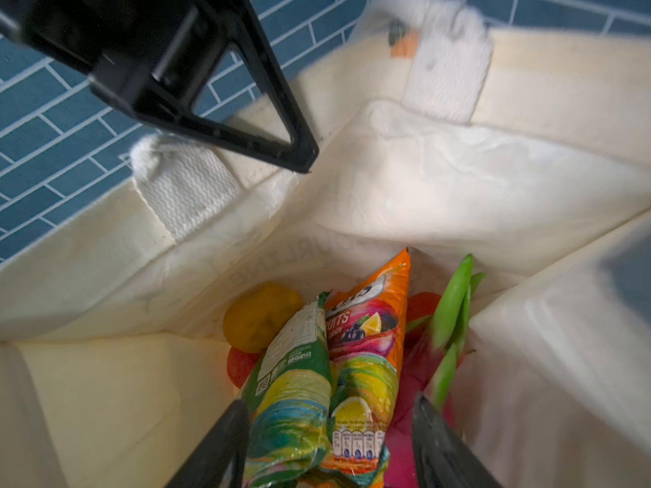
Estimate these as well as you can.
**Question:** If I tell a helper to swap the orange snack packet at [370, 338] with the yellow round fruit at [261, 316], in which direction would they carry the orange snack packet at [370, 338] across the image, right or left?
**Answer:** Left

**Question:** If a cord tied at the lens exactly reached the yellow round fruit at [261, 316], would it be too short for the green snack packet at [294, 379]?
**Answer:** No

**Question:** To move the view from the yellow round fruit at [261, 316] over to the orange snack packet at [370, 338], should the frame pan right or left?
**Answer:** Right

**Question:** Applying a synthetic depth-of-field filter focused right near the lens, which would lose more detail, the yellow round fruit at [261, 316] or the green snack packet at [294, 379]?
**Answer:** The yellow round fruit

